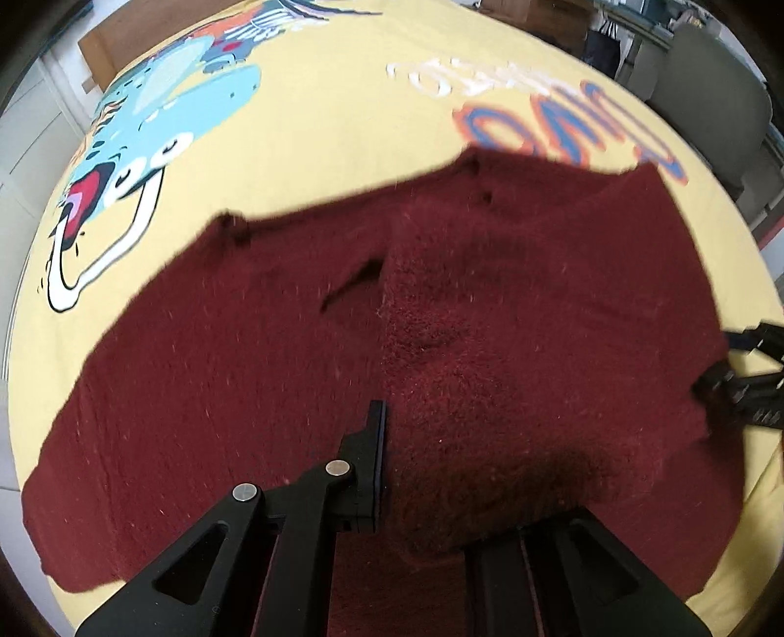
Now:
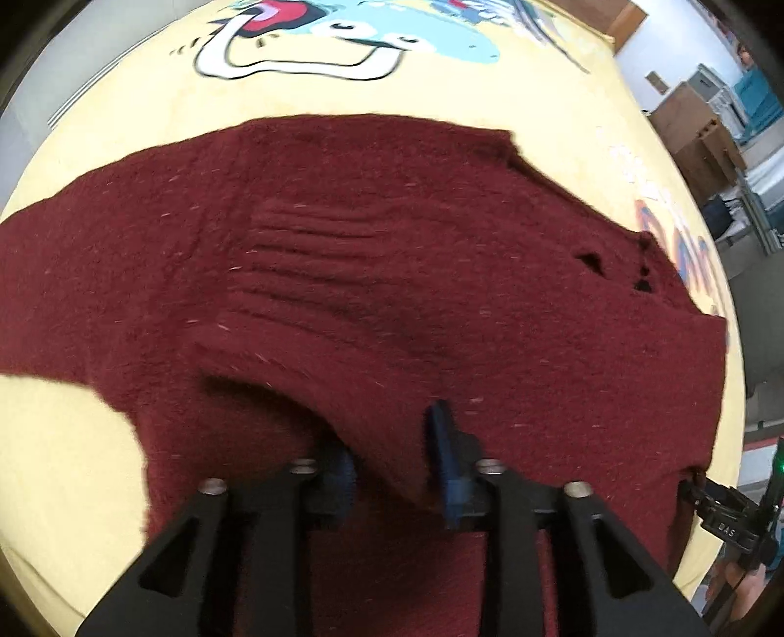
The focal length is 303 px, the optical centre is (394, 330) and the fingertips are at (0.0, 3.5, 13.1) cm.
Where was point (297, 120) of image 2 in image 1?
[102, 344]
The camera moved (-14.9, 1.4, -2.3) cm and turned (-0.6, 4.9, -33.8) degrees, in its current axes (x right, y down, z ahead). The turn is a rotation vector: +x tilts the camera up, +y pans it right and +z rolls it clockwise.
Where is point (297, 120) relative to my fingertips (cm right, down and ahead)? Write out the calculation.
Match in image 1: (102, 344)
Lens distortion: too large to triangulate
Estimated depth ≈ 14.9 cm
Right of the camera ≈ -6.1 cm
Down from the camera ≈ -13.2 cm
Offset = (right, down, depth) - fingertips = (-6.1, -13.2, 14.9) - (0.0, 3.5, 13.1) = (-6.1, -16.7, 1.8) cm
If I closed now, would that point be between the fingertips? no
